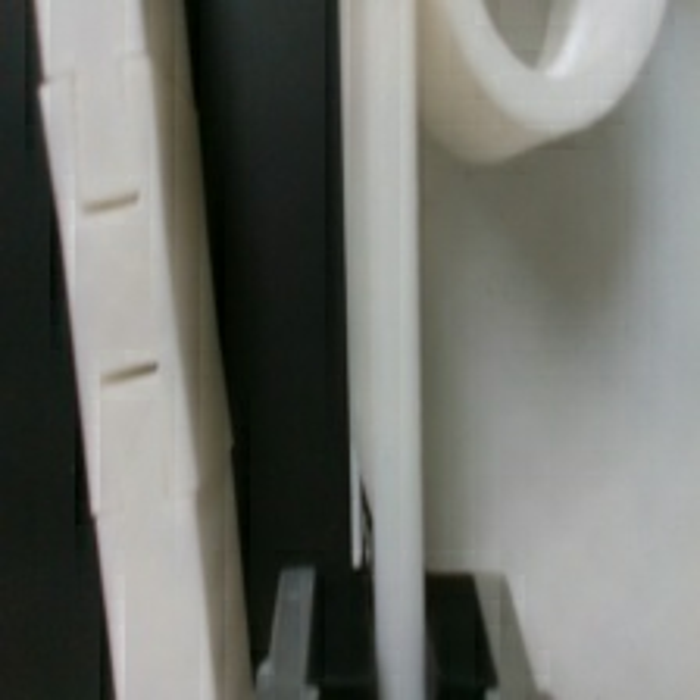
Compare the depth of the spot at pixel (404, 648) and the spot at pixel (192, 560); which is closer to the camera?
The spot at pixel (404, 648).
Quick one: depth of the spot at pixel (464, 460)? [mm]
About 89 mm.
what is distance of the spot at pixel (226, 167) to the camera
[mm]
About 127 mm.
